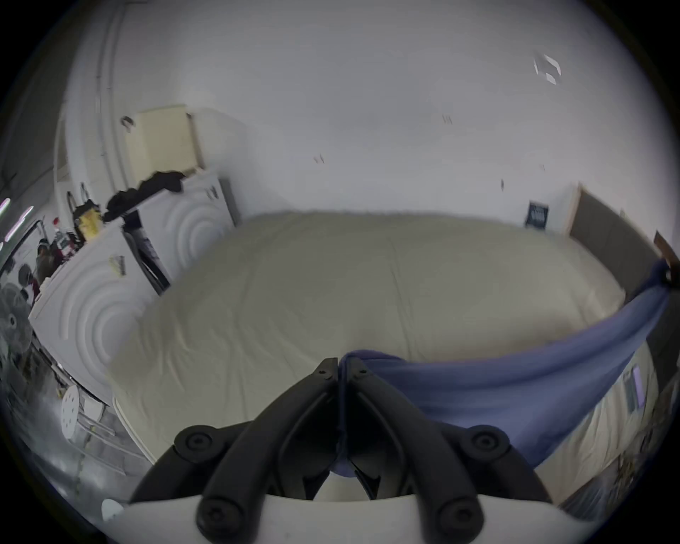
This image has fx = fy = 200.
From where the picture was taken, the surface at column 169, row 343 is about 45.0 centimetres away.
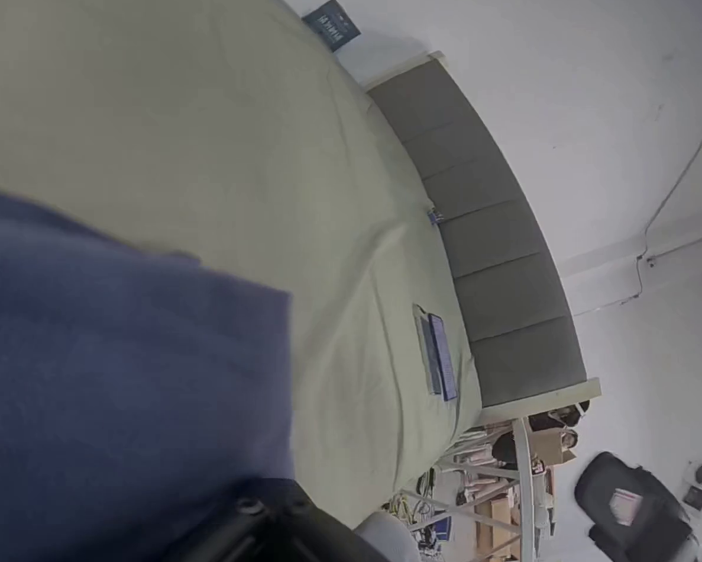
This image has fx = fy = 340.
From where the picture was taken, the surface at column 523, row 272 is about 69.9 centimetres away.
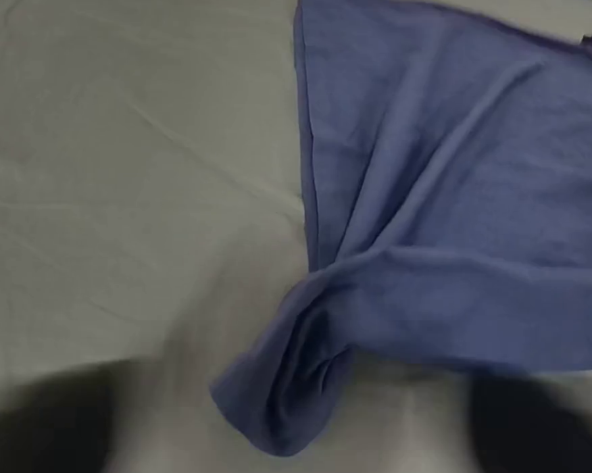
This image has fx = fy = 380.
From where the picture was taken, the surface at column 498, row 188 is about 21.8 centimetres away.
